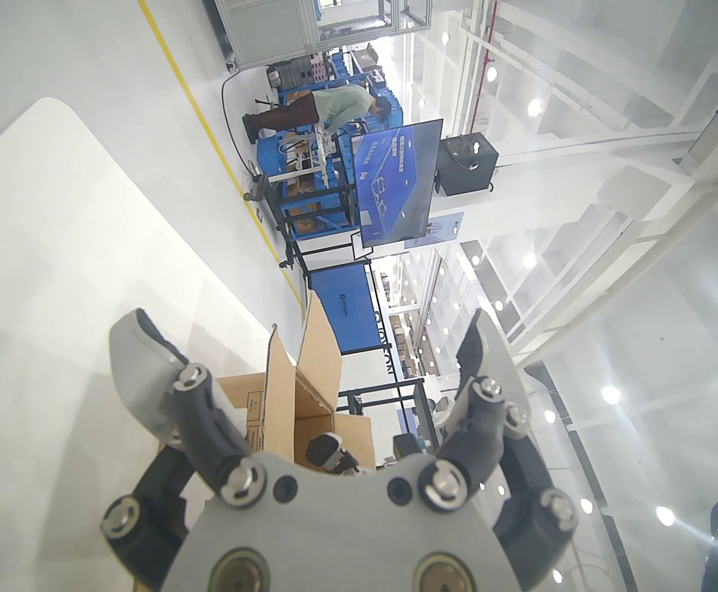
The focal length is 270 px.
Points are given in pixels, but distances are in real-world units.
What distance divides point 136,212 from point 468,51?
5820 millimetres

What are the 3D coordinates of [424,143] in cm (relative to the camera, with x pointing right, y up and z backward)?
(77.6, 149.2, -250.6)

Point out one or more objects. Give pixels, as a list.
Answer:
- box (314, 357)

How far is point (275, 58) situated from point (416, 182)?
6.394 ft

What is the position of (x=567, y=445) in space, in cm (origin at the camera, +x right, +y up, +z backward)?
(369.6, -238.3, -418.1)

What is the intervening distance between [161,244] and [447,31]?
6.29 meters

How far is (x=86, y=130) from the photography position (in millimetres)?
248

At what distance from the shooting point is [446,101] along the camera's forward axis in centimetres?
468.8

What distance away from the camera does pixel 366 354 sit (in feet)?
11.91

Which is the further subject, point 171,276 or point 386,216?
point 386,216

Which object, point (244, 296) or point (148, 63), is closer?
point (148, 63)

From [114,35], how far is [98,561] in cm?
191.7

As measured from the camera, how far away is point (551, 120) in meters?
3.81

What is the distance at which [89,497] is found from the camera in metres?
0.18

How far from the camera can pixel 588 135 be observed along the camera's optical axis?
3.41m

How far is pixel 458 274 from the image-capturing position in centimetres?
561.6

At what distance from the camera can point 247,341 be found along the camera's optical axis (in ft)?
1.87

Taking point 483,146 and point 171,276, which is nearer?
point 171,276
